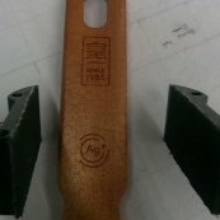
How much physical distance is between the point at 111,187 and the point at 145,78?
0.04 metres

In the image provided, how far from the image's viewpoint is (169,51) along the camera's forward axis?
0.12 m

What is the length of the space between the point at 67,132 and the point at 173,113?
1.40 inches

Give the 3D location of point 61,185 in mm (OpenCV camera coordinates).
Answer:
(-17, 26, 94)

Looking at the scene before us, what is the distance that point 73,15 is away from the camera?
0.11m

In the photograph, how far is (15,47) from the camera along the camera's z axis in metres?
0.11

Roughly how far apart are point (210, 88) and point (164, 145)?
3.0cm

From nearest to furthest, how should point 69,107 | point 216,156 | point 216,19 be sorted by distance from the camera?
point 216,156 < point 69,107 < point 216,19

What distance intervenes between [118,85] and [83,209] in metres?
0.04

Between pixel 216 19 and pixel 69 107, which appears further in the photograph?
pixel 216 19

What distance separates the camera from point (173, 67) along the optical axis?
11.5 cm

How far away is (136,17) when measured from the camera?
0.386ft

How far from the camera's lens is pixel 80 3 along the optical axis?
0.11m

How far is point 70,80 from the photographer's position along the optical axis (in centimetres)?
10.0

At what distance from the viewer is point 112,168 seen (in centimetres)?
9.5

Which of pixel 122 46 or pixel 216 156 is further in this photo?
pixel 122 46

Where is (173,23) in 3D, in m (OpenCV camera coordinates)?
(0.026, -0.037, 0.119)

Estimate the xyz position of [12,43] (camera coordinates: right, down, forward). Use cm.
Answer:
(-4.1, -2.8, 11.1)

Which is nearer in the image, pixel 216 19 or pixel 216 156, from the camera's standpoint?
pixel 216 156

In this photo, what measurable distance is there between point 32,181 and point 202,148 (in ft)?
0.20

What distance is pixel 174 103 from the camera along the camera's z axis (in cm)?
8.8

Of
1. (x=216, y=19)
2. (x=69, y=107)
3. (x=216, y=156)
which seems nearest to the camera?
(x=216, y=156)

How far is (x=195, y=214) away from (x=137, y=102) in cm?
4.5
